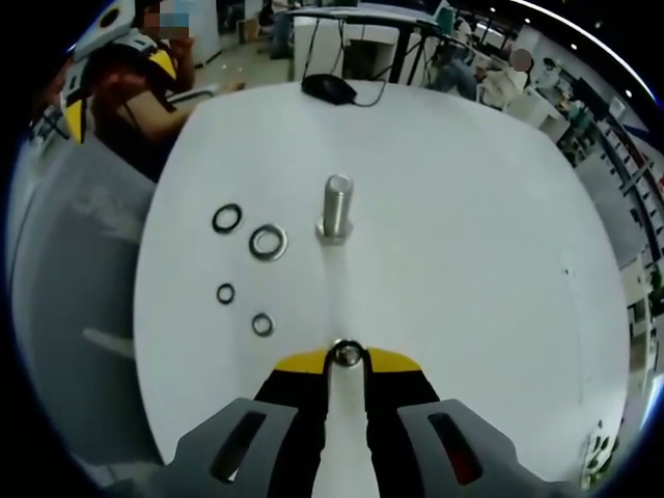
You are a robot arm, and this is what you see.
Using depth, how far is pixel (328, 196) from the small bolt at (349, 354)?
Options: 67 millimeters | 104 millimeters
104 millimeters
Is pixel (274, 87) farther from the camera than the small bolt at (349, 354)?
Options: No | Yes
Yes
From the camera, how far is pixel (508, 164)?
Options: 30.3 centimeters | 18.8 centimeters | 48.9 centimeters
30.3 centimeters
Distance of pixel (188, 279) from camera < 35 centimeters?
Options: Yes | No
Yes
